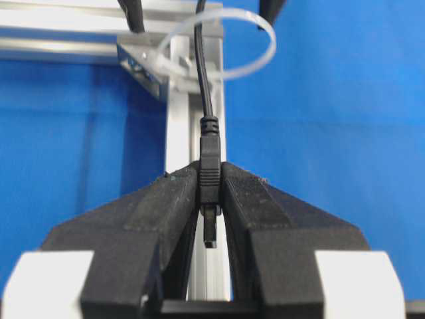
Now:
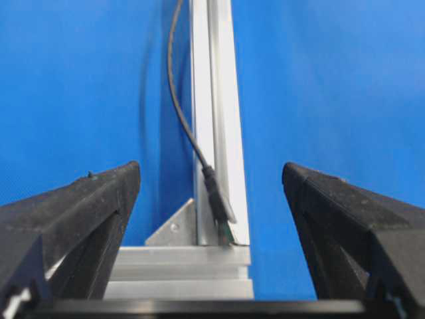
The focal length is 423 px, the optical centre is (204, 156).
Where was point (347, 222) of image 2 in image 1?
on the gripper
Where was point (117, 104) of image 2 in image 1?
out of view
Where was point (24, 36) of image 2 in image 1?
out of view
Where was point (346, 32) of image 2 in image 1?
out of view
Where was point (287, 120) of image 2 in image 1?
out of view
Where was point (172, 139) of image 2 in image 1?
out of view
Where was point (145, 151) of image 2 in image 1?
out of view
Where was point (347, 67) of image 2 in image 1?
out of view
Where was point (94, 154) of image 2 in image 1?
out of view
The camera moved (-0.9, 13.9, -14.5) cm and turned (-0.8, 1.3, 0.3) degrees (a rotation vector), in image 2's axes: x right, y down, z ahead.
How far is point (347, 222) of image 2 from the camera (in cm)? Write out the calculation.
Same point in image 1: it moves with the camera, so can't triangulate
Depth ≈ 9.7 cm
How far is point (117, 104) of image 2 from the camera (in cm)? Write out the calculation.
Same point in image 1: out of view, so can't triangulate
Depth ≈ 31.0 cm
